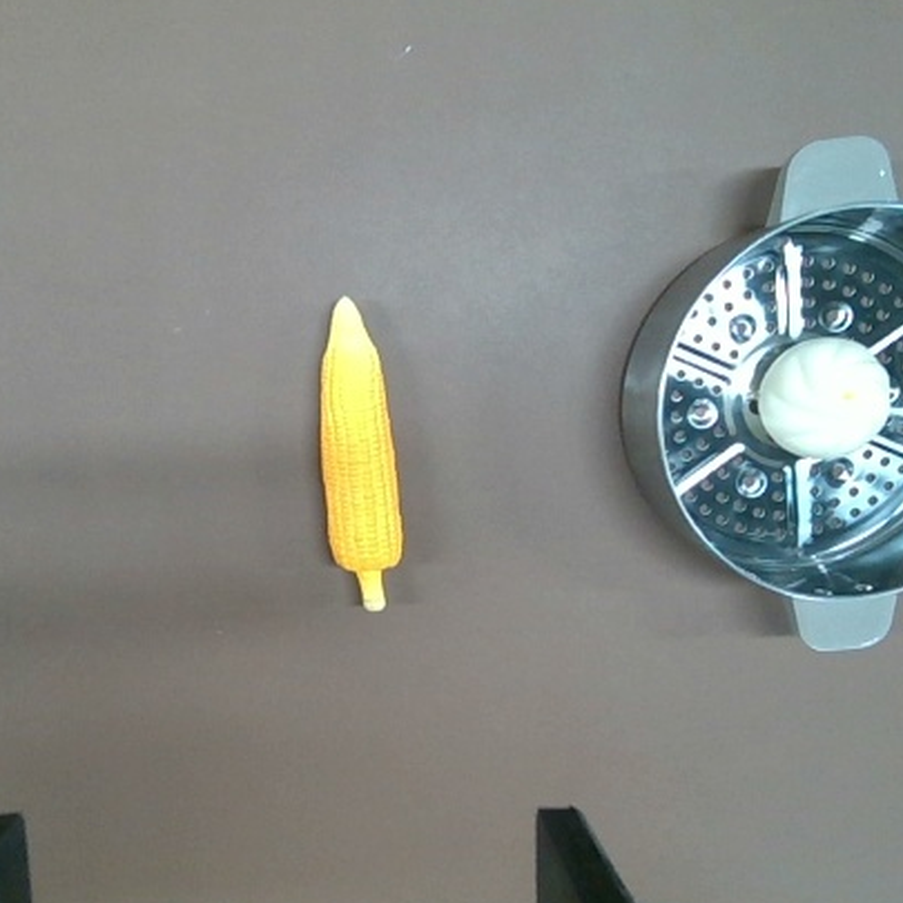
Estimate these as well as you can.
1. sideways and vertical correction to aim the gripper at the corn?
2.6 cm right, then 5.1 cm up
2. What's the distance to the corn from the camera position?
Approx. 55.5 cm
